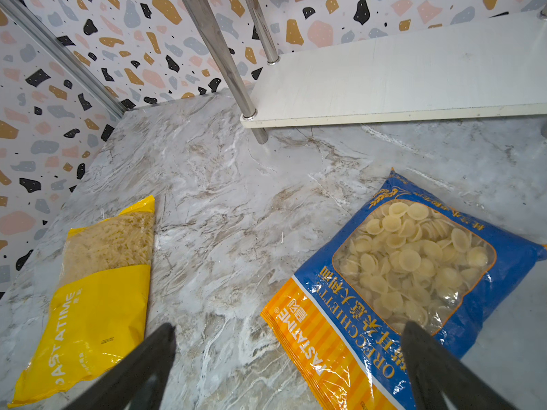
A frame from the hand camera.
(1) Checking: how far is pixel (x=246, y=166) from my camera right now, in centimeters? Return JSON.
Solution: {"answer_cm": 47.2}
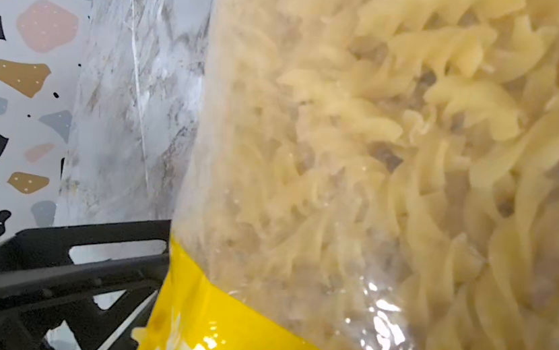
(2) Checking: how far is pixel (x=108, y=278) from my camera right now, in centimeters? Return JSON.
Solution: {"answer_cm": 18.5}
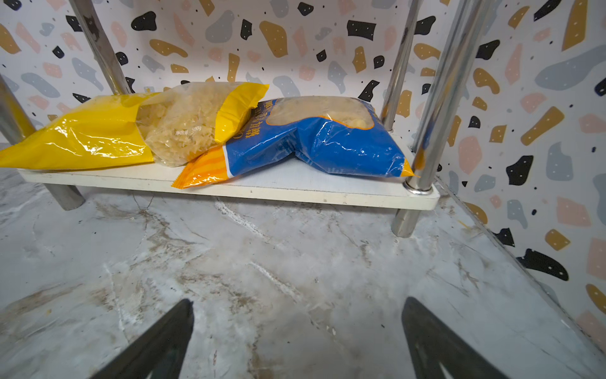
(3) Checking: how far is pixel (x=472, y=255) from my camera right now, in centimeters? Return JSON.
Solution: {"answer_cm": 24.8}
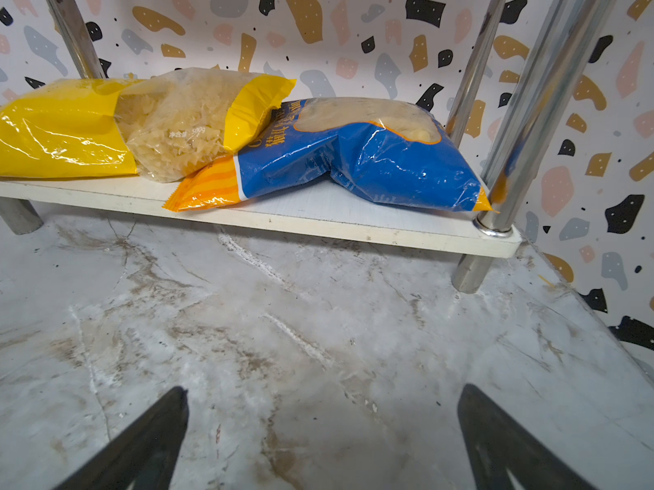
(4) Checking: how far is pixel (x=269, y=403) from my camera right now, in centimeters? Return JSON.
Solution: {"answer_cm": 18.0}
